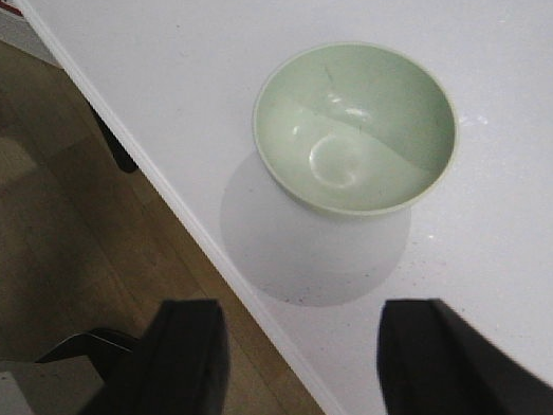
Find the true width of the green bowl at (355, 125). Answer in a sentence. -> Edge to edge, the green bowl at (355, 125) spans 12.9 centimetres.
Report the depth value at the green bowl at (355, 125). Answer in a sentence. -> The picture puts the green bowl at (355, 125) at a depth of 39.0 centimetres.
